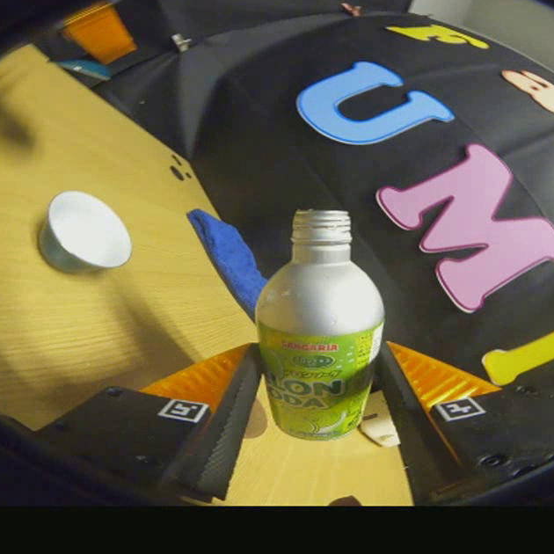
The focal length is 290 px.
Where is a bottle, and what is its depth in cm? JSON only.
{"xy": [320, 334], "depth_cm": 11.3}
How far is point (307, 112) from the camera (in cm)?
59.8
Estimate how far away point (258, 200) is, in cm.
66.8
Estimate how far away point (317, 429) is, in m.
0.131
